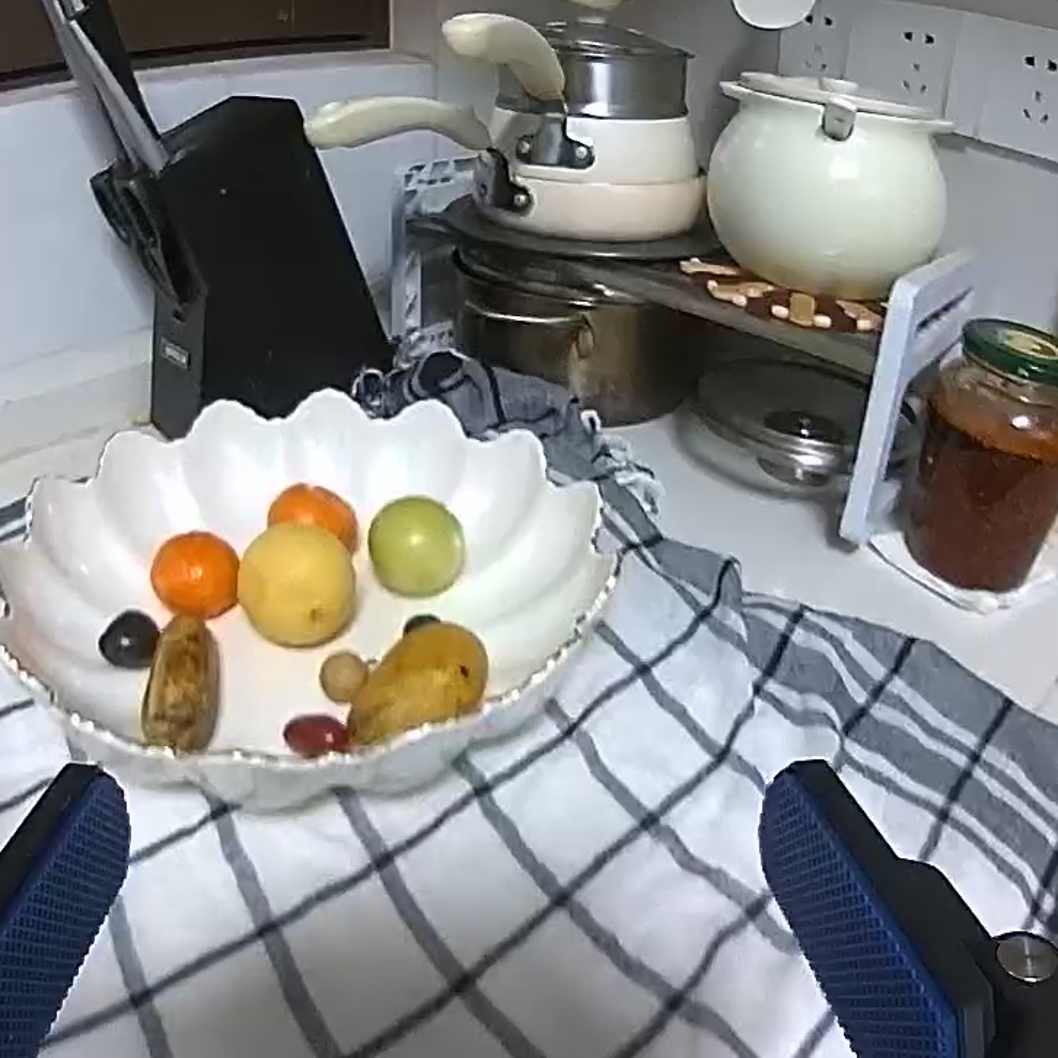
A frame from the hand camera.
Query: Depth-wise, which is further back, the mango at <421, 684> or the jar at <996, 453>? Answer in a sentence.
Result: Comparing how far the mango at <421, 684> and the jar at <996, 453> are from the camera, the farther is the jar.
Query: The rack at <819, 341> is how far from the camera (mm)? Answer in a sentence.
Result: The rack at <819, 341> has a depth from the camera of 466 millimeters.
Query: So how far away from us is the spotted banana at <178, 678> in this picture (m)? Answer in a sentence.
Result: Along the camera's viewing axis, the spotted banana at <178, 678> is 0.361 meters out.
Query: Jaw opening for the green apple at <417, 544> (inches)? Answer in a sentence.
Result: From the image, the width of the green apple at <417, 544> is estimated at 1.9 inches.
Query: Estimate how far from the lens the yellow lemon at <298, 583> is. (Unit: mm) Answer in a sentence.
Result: The camera sees the yellow lemon at <298, 583> at a depth of 395 millimeters.
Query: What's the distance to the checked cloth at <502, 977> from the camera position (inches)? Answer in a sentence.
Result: Looking through the camera, the checked cloth at <502, 977> is about 11.1 inches away.
